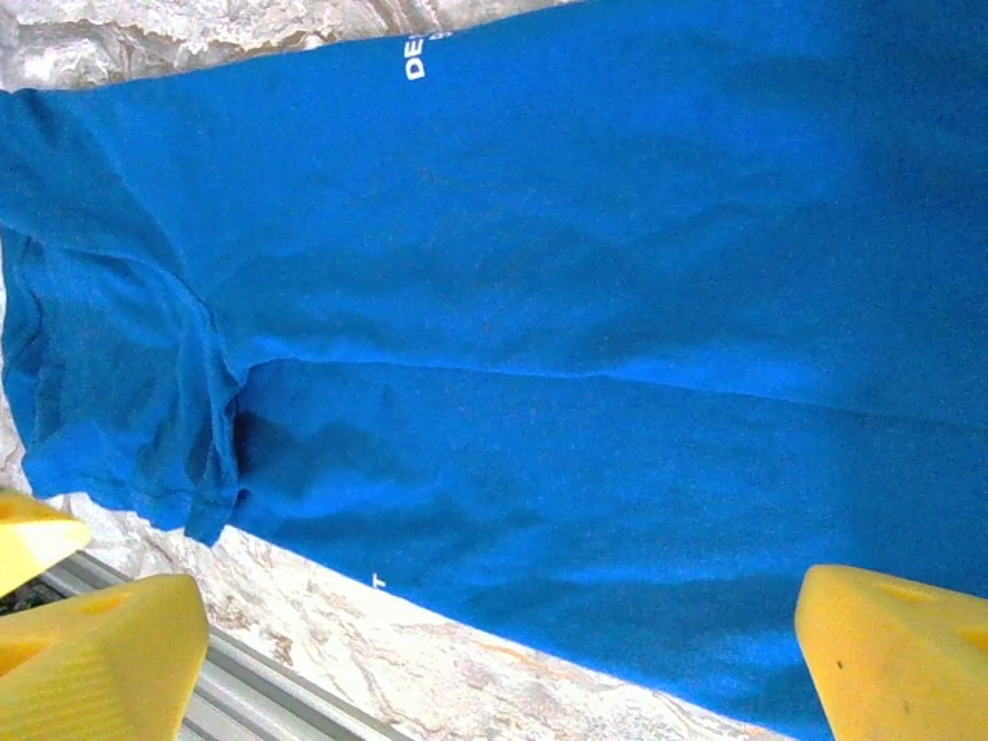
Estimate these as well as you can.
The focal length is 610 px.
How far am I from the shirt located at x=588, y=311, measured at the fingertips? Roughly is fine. 12 centimeters
